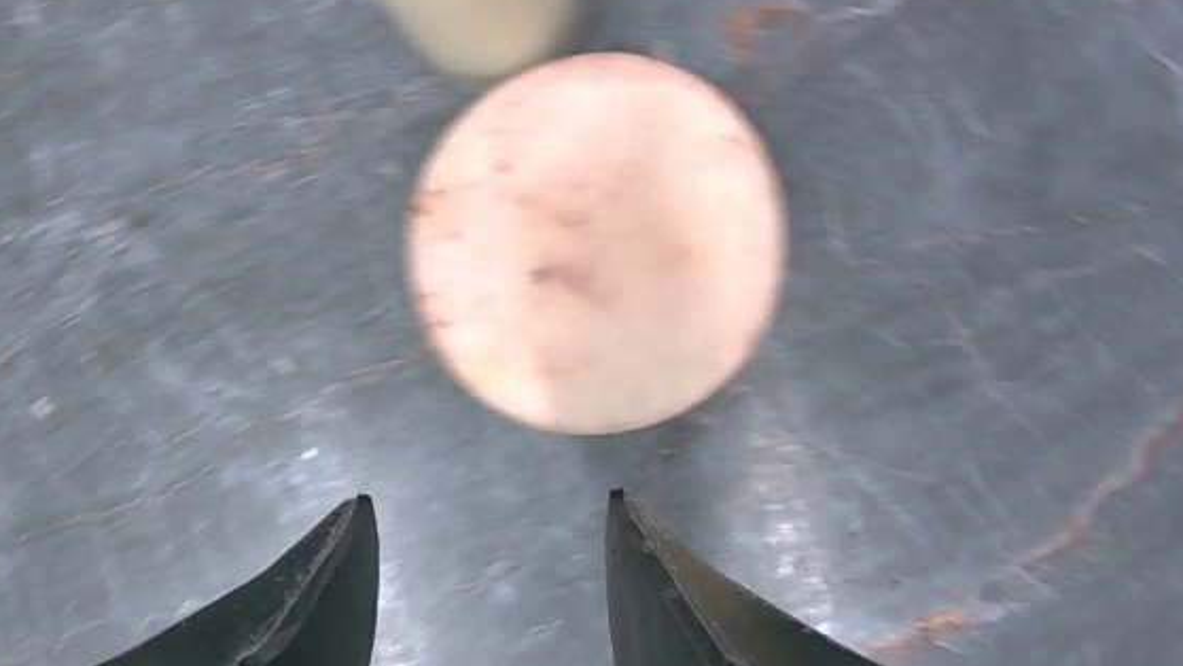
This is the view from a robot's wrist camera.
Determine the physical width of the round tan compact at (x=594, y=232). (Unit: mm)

87 mm.

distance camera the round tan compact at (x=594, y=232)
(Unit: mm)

212 mm.

